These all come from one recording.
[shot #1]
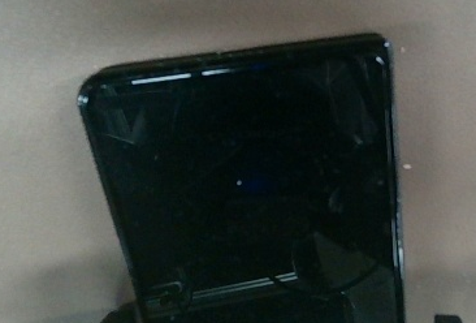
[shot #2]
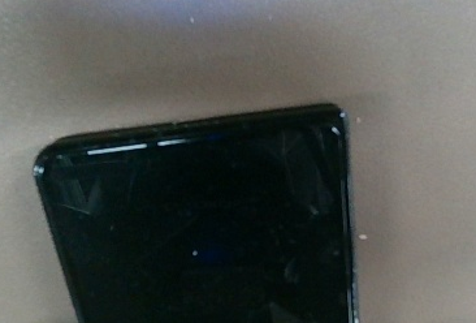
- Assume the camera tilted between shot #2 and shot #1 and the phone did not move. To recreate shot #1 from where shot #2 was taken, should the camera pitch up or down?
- Down
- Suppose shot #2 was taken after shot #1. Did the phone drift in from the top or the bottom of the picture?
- The top
